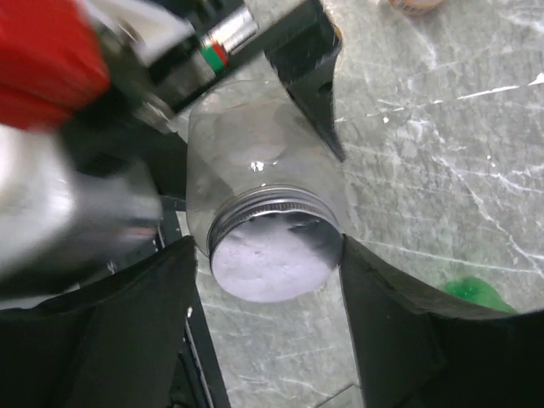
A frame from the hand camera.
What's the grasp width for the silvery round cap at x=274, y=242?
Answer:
approximately 5.0 cm
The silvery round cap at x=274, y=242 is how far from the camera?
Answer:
approximately 12.6 cm
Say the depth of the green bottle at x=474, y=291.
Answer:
approximately 37.4 cm
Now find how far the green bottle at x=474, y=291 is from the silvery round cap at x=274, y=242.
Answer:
approximately 34.5 cm
